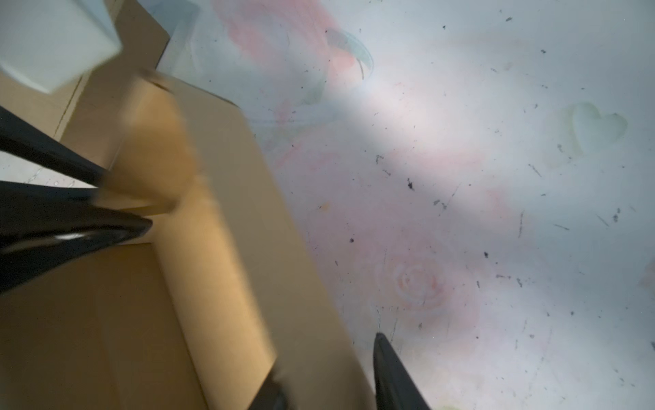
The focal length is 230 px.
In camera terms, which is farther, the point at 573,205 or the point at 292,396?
the point at 573,205

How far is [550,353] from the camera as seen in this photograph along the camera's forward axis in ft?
0.509

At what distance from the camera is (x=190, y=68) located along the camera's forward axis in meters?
0.217

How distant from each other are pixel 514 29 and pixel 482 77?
0.139 feet

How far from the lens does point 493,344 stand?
160 millimetres

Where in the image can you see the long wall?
(219,248)

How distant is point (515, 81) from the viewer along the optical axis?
17.4cm

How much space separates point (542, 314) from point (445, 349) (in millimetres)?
69

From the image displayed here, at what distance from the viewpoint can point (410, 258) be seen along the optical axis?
0.568 ft

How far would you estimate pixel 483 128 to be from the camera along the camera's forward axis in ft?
0.573

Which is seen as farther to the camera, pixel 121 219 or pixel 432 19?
pixel 432 19

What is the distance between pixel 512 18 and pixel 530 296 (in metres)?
0.196

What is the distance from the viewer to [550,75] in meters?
0.171

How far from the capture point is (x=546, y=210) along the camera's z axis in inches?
6.43

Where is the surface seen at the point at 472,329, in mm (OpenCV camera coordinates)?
(98, 76, 163)

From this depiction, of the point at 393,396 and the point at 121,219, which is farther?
the point at 121,219

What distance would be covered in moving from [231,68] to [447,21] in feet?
0.617

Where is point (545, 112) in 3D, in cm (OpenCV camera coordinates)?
(15.5, -7.0, 16.9)
